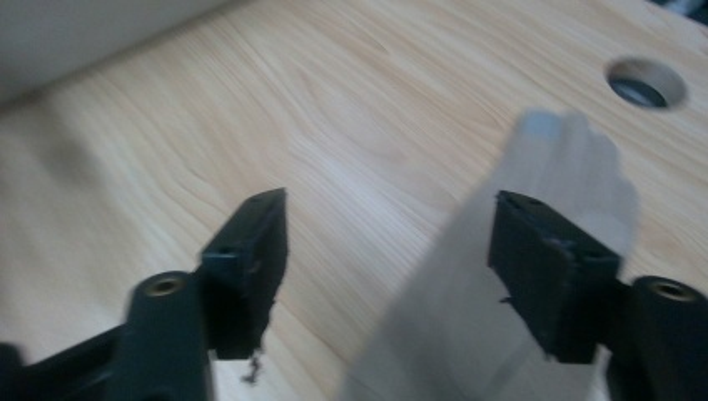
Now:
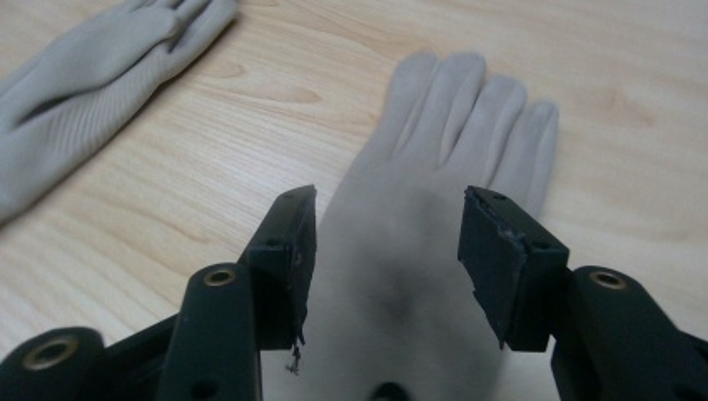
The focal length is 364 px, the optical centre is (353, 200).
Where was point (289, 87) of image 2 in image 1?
hidden
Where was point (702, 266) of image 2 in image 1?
out of view
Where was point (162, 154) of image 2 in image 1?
[361, 283]
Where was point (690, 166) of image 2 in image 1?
out of view
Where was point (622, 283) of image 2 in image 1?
on the gripper
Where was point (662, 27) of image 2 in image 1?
out of view
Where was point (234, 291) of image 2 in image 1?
on the gripper
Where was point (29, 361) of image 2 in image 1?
on the gripper
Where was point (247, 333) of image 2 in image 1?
on the gripper
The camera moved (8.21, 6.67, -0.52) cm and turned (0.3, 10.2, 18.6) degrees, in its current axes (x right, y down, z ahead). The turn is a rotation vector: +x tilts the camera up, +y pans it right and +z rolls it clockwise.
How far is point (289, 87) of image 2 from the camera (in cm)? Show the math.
In image 1: hidden, so can't triangulate
Estimated depth ≈ 20.3 cm
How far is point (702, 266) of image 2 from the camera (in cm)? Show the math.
In image 1: out of view, so can't triangulate
Estimated depth ≈ 14.9 cm
